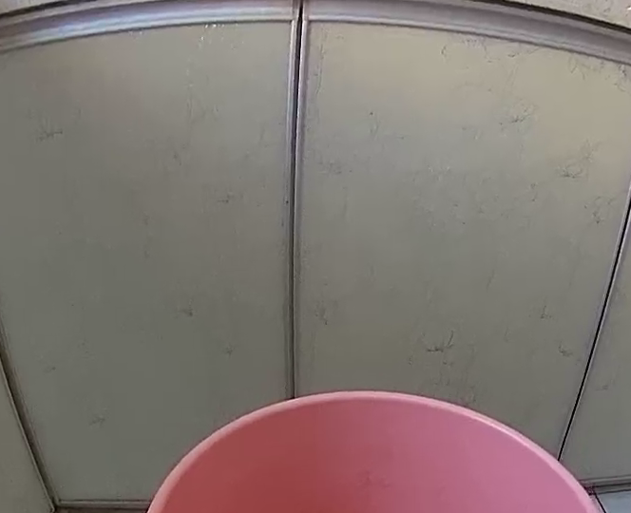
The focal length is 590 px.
Please report the distance between the lens and the pale green cabinet doors at pixel (124, 215). Use inches. Leave out the unit.
Answer:
24.5
Need depth of the pink bucket at pixel (258, 462) from the camera. Use inches. Leave out the unit.
Answer:
12.6
Depth reading at pixel (467, 443)? Use inches. Leave out the unit.
Answer:
12.6
I wonder if pixel (532, 311) is further away from the camera than pixel (338, 66).
Answer:
Yep.
Please tell me the depth of pixel (459, 134) as seen from the camera. Use inches. Leave out the unit.
Answer:
23.8
